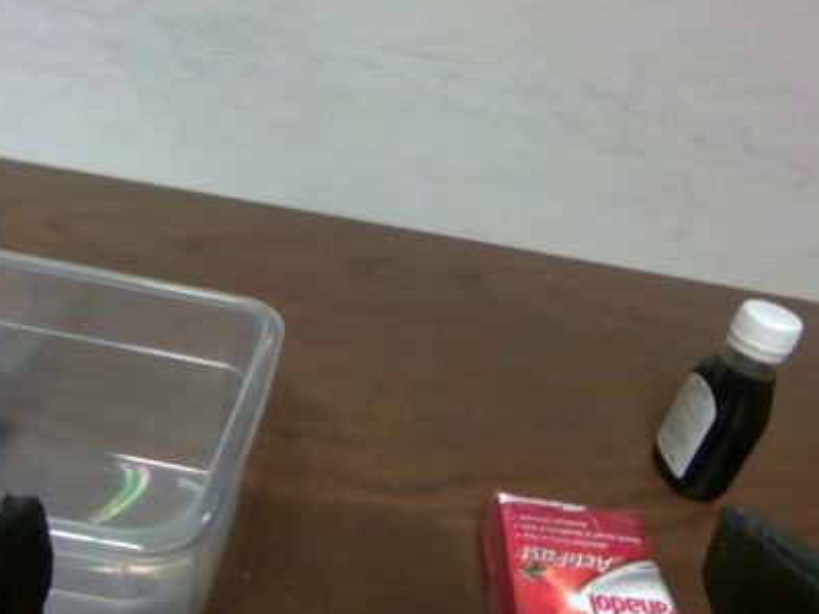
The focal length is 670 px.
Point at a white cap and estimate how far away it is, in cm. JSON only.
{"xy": [766, 330], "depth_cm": 32.6}
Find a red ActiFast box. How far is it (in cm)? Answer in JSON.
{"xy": [598, 602], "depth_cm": 25.4}
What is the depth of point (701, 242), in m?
0.61
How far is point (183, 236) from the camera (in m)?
0.53
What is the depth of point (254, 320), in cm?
26.9
